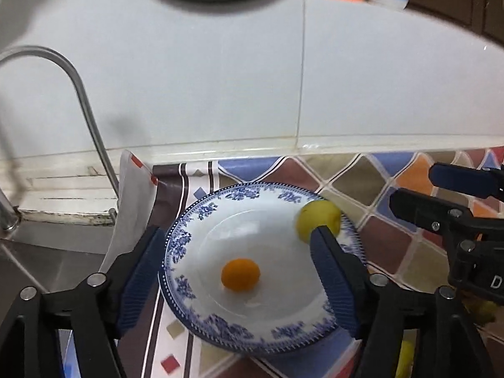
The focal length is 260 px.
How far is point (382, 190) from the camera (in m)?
0.33
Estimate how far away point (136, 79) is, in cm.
28.8
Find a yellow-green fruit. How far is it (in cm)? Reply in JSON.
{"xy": [318, 216], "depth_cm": 25.1}
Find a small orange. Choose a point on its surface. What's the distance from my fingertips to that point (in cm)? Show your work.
Where the fingertips would meet: at (236, 229), depth ≈ 13.1 cm
Small orange: at (240, 275), depth ≈ 22.8 cm
Ahead = object depth − fingertip depth = 22.8 − 13.1 = 9.7 cm
Right of the fingertips ≈ 0.4 cm
Down from the fingertips ≈ 7.2 cm
Straight-line distance = √(ahead² + right² + down²) = √(9.7² + 0.4² + 7.2²) = 12.1 cm
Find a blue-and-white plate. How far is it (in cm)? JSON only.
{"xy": [199, 239], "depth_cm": 28.1}
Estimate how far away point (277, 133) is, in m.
0.34
